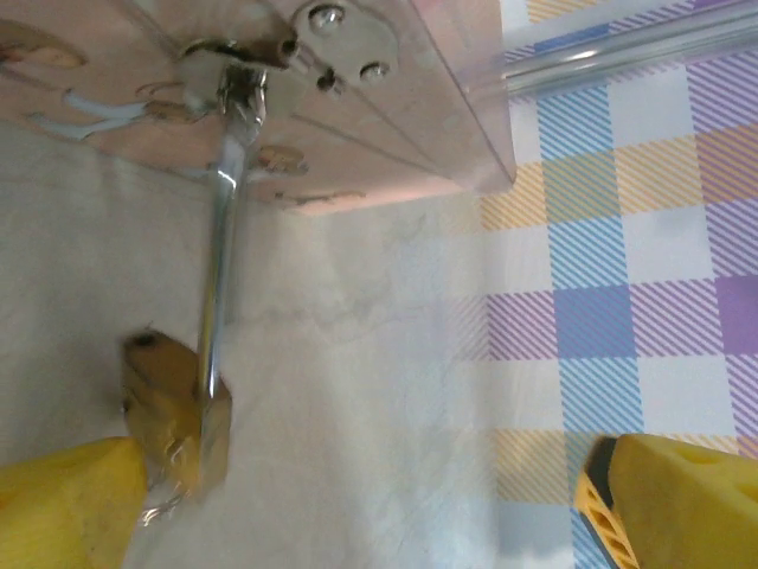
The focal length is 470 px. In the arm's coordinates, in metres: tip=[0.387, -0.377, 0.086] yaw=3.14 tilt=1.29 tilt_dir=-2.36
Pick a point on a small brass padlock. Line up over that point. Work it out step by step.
Small brass padlock: pixel (167, 414)
Where the gripper would land: (234, 458)
Gap right in the image ≈ -0.017 m
Gap up in the image ≈ 0.010 m
Image right, in the arm's axes = (cos(yaw), sin(yaw)) = (cos(3.14), sin(3.14)) = (-1.000, 0.002)
Image up, in the arm's axes = (-sin(yaw), cos(yaw)) = (-0.002, -1.000)
Move = gap right · image right + gap up · image up = -0.017 · (-1.000, 0.002) + 0.010 · (-0.002, -1.000) = (0.017, -0.010) m
Goal = tip + move = (0.387, -0.377) + (0.017, -0.010) = (0.404, -0.387) m
Distance to move = √(0.017² + (-0.010)²) = 0.01972 m
Lined up already (within 0.02 m)? 0.01972 < 0.02, so yes
